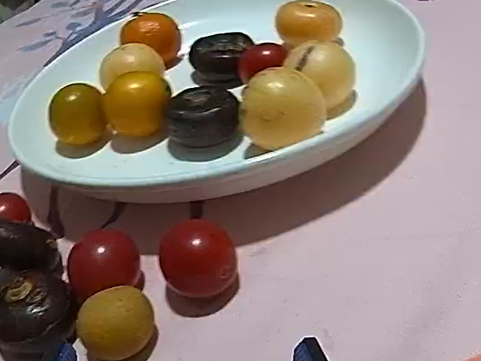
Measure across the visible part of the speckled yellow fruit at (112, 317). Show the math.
Physical size ≈ 2.6 cm
Edge pixels: (98, 292), (133, 355)
Size in pixels = sqrt((133 - 98)^2 + (355 - 292)^2) = 72 px
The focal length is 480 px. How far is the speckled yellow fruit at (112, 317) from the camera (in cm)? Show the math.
Distance = focal length * physical size / size in pixels = 480 * 2.6 / 72 = 17.3 cm
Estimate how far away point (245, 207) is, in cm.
21.8
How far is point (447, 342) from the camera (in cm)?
13.8
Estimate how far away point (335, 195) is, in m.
0.206
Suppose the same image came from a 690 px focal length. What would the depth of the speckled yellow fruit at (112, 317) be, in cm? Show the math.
Distance = focal length * physical size / size in pixels = 690 * 2.6 / 72 = 24.9 cm
